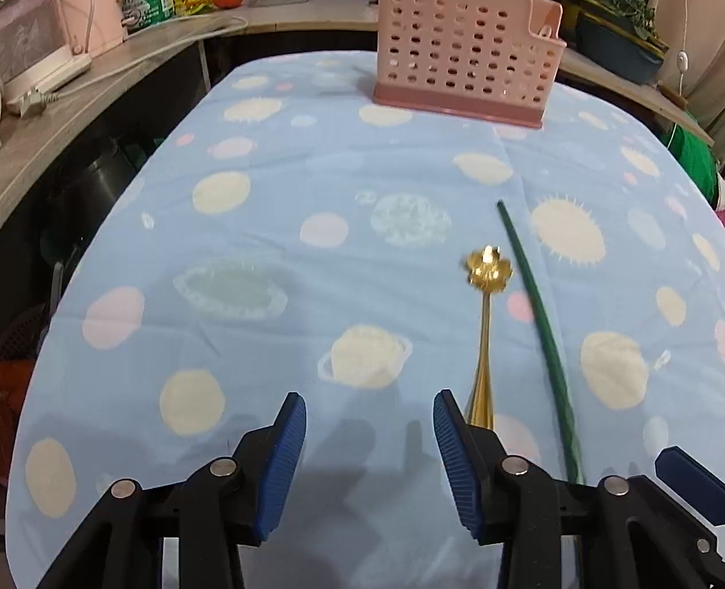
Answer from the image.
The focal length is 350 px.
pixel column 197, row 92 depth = 0.530 metres
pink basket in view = True
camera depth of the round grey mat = No round grey mat in this image
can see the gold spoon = True
